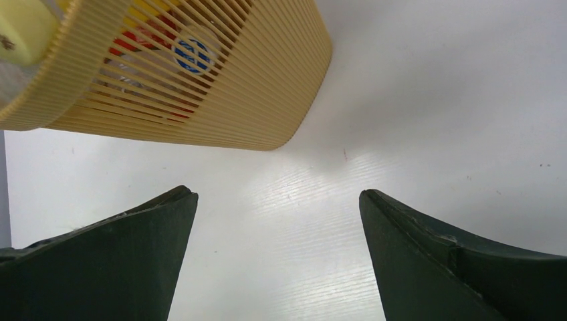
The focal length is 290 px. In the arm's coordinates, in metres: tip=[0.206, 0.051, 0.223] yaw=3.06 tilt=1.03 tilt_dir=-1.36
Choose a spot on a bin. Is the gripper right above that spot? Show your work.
Bin: at (182, 71)
Going straight down, the gripper lands at: (358, 190)
Offset right in the image ~ -0.071 m
Offset up in the image ~ 0.078 m
Image right, in the arm's axes = (cos(yaw), sin(yaw)) = (cos(3.06), sin(3.06)) = (-0.997, 0.082)
Image up, in the arm's axes = (-sin(yaw), cos(yaw)) = (-0.082, -0.997)
Move = offset right * image right + offset up * image up = -0.071 * (-0.997, 0.082) + 0.078 * (-0.082, -0.997) = (0.064, -0.084) m
New position = tip + move = (0.206, 0.051) + (0.064, -0.084) = (0.270, -0.033) m
Length of the move = sqrt(0.064**2 + (-0.084)**2) = 0.106 m
Lined up (within 0.02 m)? 0.106 >= 0.02, so no
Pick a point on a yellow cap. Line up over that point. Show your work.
Yellow cap: at (28, 20)
Going straight down, the gripper lands at: (358, 190)
Offset right in the image ~ -0.069 m
Offset up in the image ~ 0.068 m
Image right, in the arm's axes = (cos(yaw), sin(yaw)) = (cos(3.06), sin(3.06)) = (-0.997, 0.082)
Image up, in the arm's axes = (-sin(yaw), cos(yaw)) = (-0.082, -0.997)
Move = offset right * image right + offset up * image up = -0.069 * (-0.997, 0.082) + 0.068 * (-0.082, -0.997) = (0.063, -0.073) m
New position = tip + move = (0.206, 0.051) + (0.063, -0.073) = (0.269, -0.022) m
Length of the move = sqrt(0.063**2 + (-0.073)**2) = 0.096 m
Already lined up (within 0.02 m)? 0.096 >= 0.02, so no
